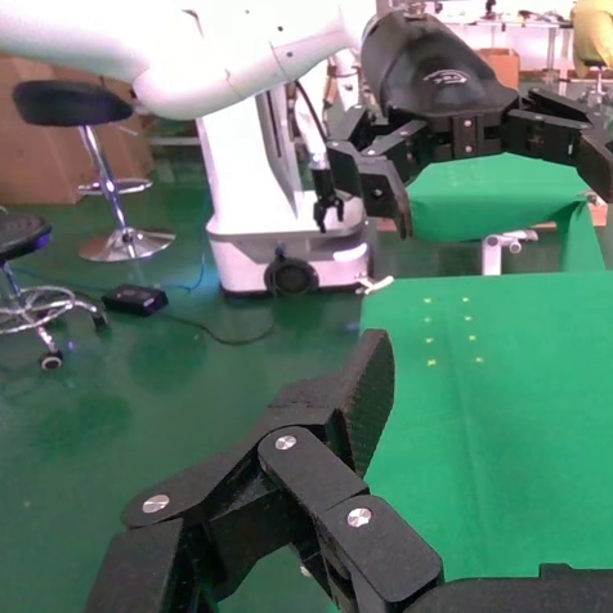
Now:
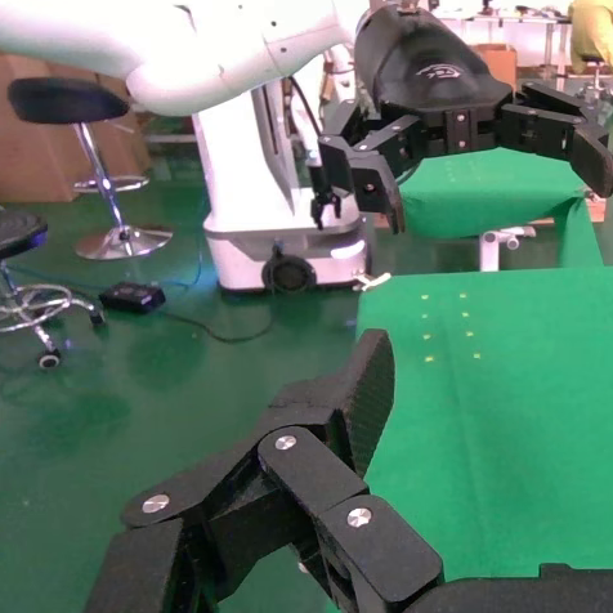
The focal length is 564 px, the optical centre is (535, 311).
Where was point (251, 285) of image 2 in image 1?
[254, 287]
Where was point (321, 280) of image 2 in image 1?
[323, 282]
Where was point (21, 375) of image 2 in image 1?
[23, 376]
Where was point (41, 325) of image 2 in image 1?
[44, 326]
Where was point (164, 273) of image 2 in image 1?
[166, 275]
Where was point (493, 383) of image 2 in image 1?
[496, 386]
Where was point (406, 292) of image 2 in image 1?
[409, 296]
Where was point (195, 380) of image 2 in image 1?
[196, 382]
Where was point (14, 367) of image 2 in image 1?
[16, 369]
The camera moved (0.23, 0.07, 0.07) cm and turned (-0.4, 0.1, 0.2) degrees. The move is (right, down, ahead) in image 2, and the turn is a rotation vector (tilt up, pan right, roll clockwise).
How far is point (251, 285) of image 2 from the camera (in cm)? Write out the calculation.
Match in image 1: (254, 287)
Lens distortion: small
Without the rotation = (254, 287) rotated by (0.4, -0.1, -0.2) degrees = (253, 284)
Disparity in x = 253 − 251 = 2 px, too small to triangulate
Estimated depth ≈ 204.4 cm
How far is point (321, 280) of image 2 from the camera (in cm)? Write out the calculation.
Match in image 1: (323, 282)
Lens distortion: small
Without the rotation = (323, 282) rotated by (0.4, -0.1, -0.2) degrees = (322, 279)
Disparity in x = 322 − 321 = 1 px, too small to triangulate
Estimated depth ≈ 210.3 cm
